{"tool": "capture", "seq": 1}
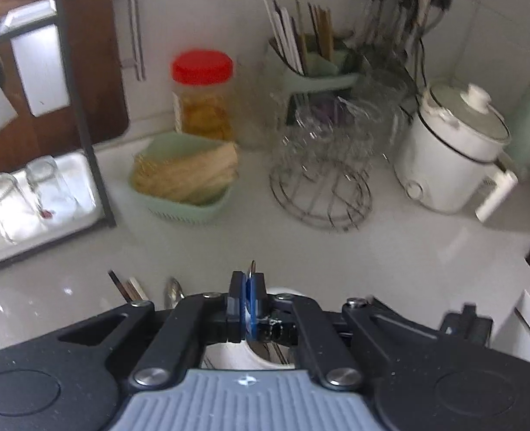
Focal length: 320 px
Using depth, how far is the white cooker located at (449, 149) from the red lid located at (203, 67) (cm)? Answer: 38.4 cm
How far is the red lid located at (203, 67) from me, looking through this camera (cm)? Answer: 40.7 cm
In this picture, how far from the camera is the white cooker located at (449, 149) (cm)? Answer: 43.7 cm
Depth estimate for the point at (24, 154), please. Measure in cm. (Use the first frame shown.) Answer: 34.3 cm
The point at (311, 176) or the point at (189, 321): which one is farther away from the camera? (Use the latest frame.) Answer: the point at (311, 176)
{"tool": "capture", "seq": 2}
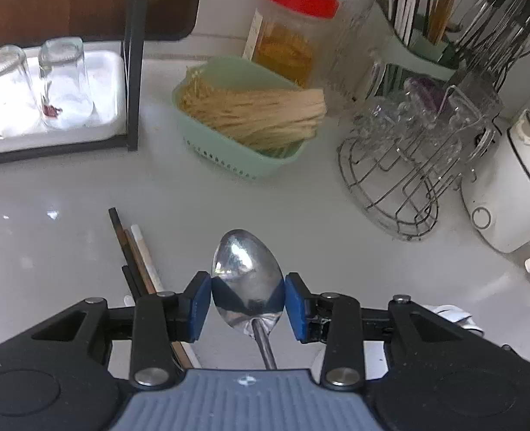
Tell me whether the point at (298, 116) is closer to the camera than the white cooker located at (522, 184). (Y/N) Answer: Y
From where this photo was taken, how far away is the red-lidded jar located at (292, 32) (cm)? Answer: 32.7 cm
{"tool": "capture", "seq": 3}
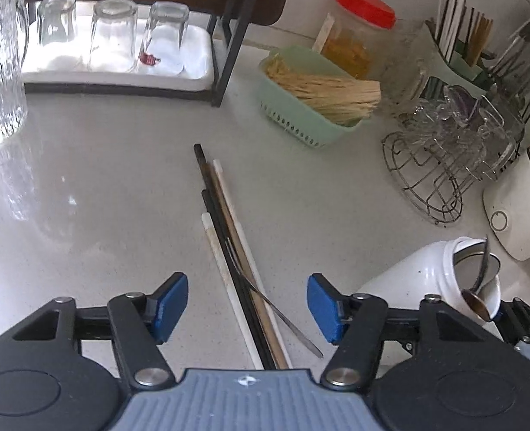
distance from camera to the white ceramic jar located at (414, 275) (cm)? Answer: 20.1 cm
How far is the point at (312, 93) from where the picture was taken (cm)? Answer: 35.8 cm
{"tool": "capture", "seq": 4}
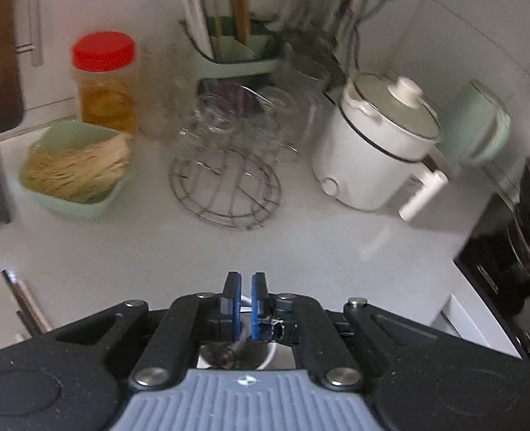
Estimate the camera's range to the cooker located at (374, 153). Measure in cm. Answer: 44.6 cm
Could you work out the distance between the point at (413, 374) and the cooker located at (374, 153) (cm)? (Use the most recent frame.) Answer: 42.5 cm
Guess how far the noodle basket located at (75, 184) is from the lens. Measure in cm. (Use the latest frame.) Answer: 33.7 cm
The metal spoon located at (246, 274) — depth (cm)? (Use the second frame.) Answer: 14.7 cm
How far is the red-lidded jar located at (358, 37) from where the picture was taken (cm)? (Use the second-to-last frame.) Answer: 38.9 cm
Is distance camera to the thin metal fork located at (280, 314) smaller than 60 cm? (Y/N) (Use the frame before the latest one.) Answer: Y
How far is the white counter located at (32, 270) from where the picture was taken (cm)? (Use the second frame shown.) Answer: 21.6 cm
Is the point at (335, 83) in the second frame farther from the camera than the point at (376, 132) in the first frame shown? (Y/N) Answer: N
